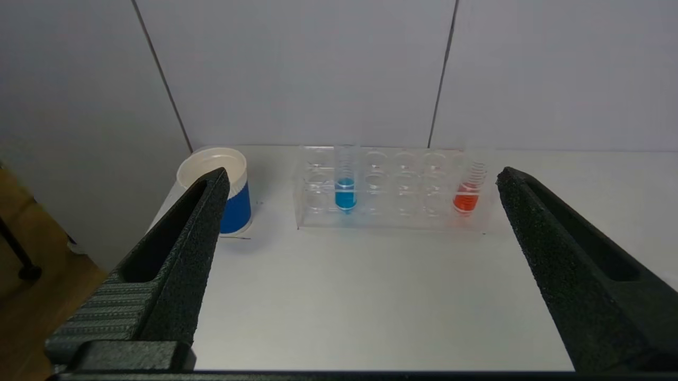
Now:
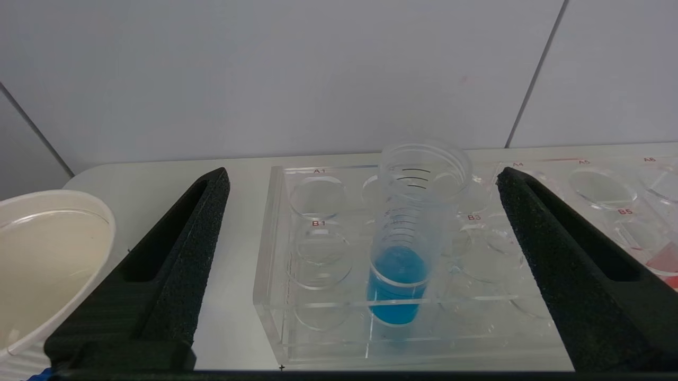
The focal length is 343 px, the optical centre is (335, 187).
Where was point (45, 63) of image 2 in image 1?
[194, 89]
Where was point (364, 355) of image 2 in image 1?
[332, 228]
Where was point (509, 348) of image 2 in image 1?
[398, 227]
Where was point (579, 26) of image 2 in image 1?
[451, 82]
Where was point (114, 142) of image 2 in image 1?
[216, 129]
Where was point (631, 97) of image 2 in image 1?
[491, 118]
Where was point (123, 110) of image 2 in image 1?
[225, 113]
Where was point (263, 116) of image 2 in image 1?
[295, 119]
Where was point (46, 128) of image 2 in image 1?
[185, 119]
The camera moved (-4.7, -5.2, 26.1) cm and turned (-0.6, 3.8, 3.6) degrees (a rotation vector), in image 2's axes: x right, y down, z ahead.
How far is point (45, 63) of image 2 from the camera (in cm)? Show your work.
In image 1: (194, 89)
Lens distortion: small
With the camera's turn undone = (194, 89) rotated by (0.6, -3.8, -3.6) degrees = (160, 92)
Disparity in x = 160 - 45 = 115 px
Pixels from centre = 160 - 335 = -175 px
Depth = (focal length × move right - pixels from centre × move ahead) / disparity = (343 × (-4.7) - (-175) × 26.1) / 115 = (-1612.1 - (-4567.5)) / 115 = 2955.4 / 115 = 25.7 cm
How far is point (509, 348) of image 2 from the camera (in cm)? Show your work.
In image 1: (398, 227)
Lens distortion: small
With the camera's turn undone = (398, 227) rotated by (0.6, -3.8, -3.6) degrees = (377, 220)
Disparity in x = 377 - 509 = -132 px
Pixels from centre = 377 - 335 = 42 px
Depth = (focal length × move right - pixels from centre × move ahead) / disparity = (343 × (-4.7) - 42 × 26.1) / (-132) = (-1612.1 - 1096.2) / (-132) = -2708.3 / (-132) = 20.5 cm
